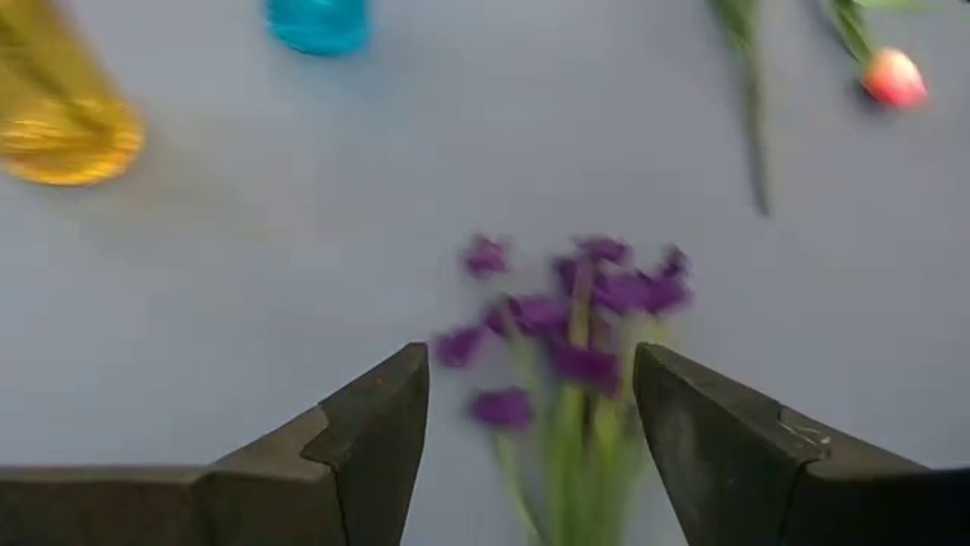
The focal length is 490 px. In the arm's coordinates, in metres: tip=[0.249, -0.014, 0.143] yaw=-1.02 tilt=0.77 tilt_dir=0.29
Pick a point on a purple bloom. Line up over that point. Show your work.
Purple bloom: pixel (584, 310)
Spot straight below the gripper: (438, 425)
Error right in the picture ~ 0.072 m
Error up in the picture ~ 0.059 m
Picture right, in the arm's axes = (cos(yaw), sin(yaw)) = (cos(-1.02), sin(-1.02)) = (0.523, -0.852)
Picture up, in the arm's axes = (-sin(yaw), cos(yaw)) = (0.852, 0.523)
Move = error right * picture right + error up * picture up = 0.072 * (0.523, -0.852) + 0.059 * (0.852, 0.523) = (0.088, -0.030) m
New position = tip + move = (0.249, -0.014) + (0.088, -0.030) = (0.337, -0.044) m
Distance to move = sqrt(0.088**2 + (-0.030)**2) = 0.093 m
Already lined up (within 0.02 m)? 0.093 >= 0.02, so no
